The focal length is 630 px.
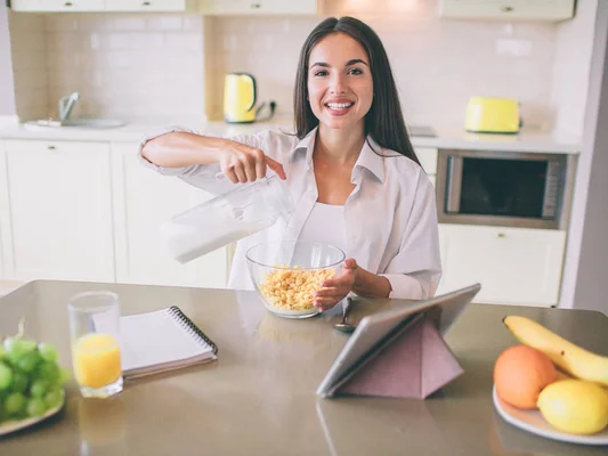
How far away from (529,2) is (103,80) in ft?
7.70

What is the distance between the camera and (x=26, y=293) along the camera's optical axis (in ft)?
4.26

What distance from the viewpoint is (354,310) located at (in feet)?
4.13

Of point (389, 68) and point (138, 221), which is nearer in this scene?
point (389, 68)

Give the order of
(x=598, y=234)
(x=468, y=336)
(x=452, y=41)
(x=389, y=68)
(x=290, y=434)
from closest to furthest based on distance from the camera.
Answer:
(x=290, y=434) → (x=468, y=336) → (x=389, y=68) → (x=598, y=234) → (x=452, y=41)

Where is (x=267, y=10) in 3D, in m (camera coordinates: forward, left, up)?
(3.19, 0.18, 1.10)

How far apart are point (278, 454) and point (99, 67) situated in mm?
3308

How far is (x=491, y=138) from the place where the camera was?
3.04 meters

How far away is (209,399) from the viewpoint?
0.91 meters

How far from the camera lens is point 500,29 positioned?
342 centimetres

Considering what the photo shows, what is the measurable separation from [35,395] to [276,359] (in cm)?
38

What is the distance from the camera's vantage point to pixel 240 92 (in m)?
3.33

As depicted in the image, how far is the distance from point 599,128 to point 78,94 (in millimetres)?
2629

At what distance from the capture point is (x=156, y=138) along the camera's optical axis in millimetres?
1514

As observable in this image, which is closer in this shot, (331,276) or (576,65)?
(331,276)

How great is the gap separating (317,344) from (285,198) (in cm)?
32

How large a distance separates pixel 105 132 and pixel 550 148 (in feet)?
6.92

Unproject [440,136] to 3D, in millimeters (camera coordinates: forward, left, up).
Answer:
(3095, -667, 448)

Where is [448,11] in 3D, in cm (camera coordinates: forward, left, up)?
(311, -71, 106)

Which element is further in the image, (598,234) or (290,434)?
(598,234)

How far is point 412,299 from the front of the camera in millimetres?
1442

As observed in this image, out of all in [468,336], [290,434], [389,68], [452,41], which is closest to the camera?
[290,434]

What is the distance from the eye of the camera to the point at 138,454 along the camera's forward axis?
0.78m
